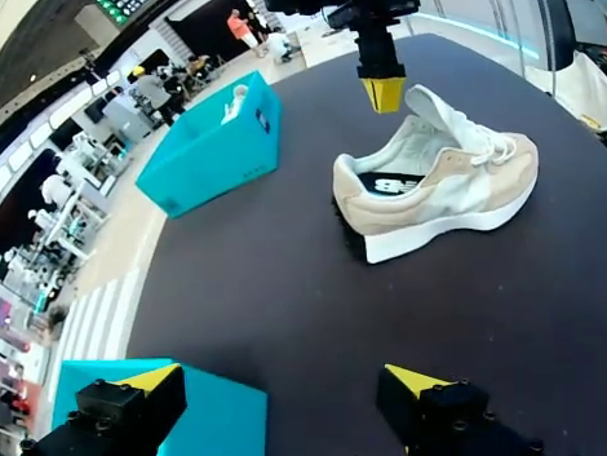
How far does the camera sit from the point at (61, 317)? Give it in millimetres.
About 2743 mm from the camera.

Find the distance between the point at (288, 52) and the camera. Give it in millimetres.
4913 mm from the camera.

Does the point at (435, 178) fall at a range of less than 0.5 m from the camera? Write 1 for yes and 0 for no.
1

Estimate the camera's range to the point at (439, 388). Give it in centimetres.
Around 7.1 cm.

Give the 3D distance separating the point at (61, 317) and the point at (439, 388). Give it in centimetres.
About 470.0 cm.

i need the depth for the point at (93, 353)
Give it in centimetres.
About 179.9 cm.

